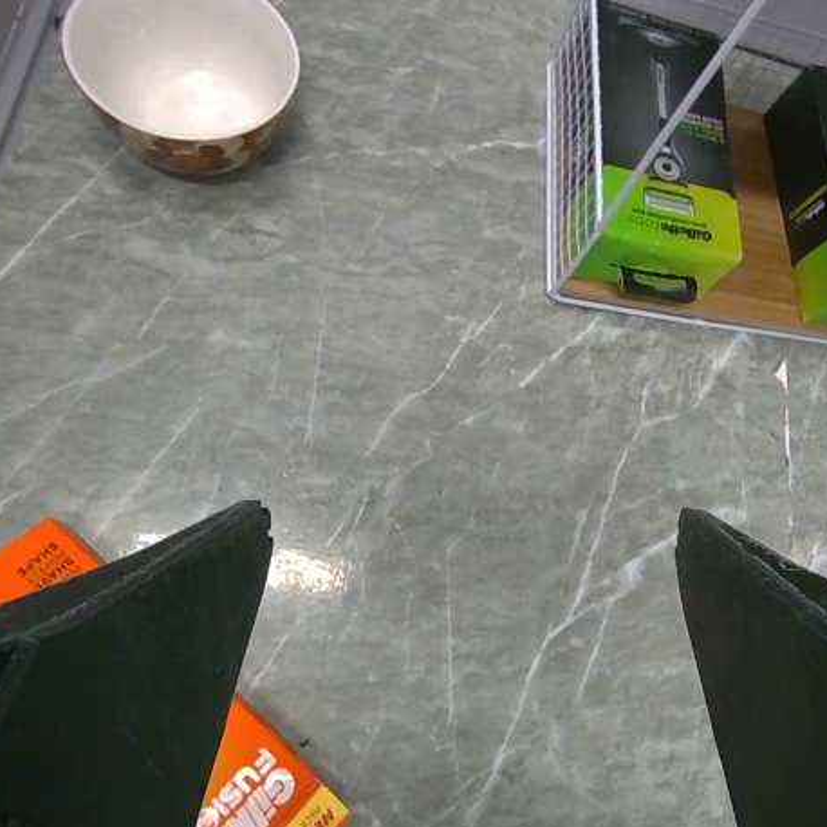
Which direction in the camera image, right or left, would you advise sending the gripper so it ends up nearer the orange pack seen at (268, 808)? left
From the camera's view, to sweep the orange pack away from the gripper, do you sweep to the left? yes
